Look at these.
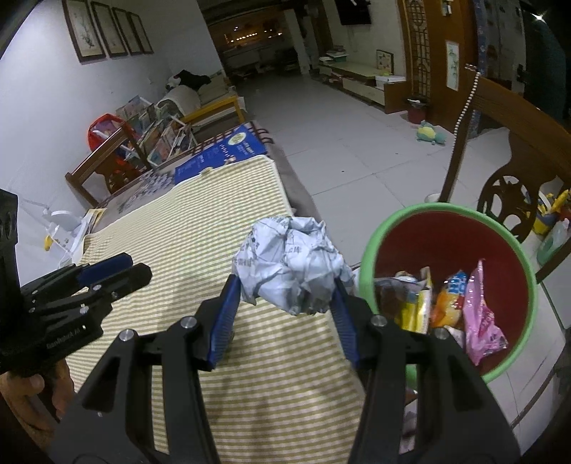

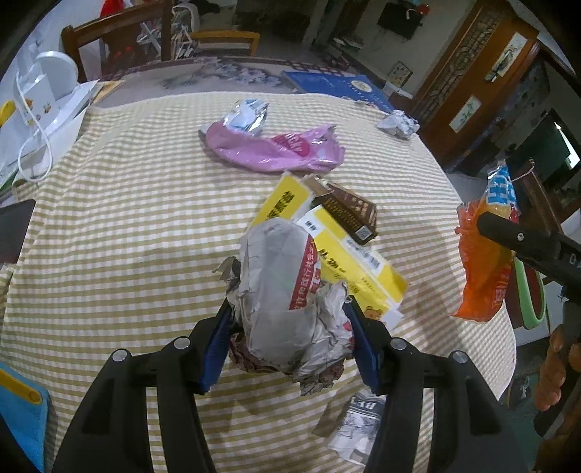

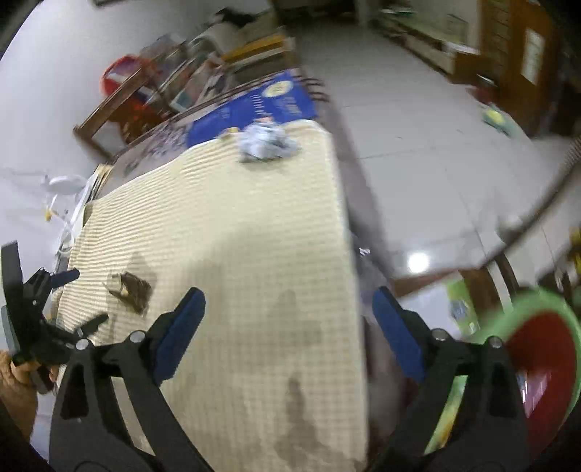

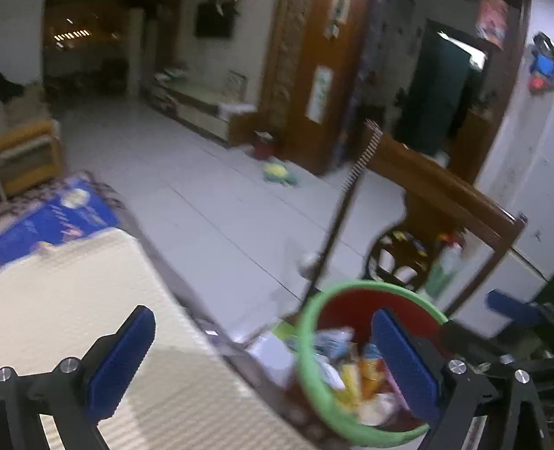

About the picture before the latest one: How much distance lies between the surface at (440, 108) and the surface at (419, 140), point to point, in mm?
I'd say 541mm.

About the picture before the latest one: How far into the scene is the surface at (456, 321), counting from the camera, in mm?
I'd estimate 297mm.

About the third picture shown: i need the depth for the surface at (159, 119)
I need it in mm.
Depth: 850mm.

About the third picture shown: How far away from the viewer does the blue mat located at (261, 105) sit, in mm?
The camera is 387mm from the blue mat located at (261, 105).

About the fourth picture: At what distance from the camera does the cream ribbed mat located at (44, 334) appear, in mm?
It's 240mm away.

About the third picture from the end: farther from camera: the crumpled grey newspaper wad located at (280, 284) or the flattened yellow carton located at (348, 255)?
The flattened yellow carton is further away.

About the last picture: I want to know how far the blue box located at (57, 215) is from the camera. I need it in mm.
Its depth is about 401mm.

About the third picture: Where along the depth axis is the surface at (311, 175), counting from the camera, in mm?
Roughly 276mm from the viewpoint.

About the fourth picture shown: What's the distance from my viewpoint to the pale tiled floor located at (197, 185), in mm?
The depth is 1943mm.

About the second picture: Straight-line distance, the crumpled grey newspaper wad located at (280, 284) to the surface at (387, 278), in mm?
Best guess: 128mm.

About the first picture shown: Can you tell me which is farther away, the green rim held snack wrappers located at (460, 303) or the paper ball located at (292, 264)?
My answer is the green rim held snack wrappers.

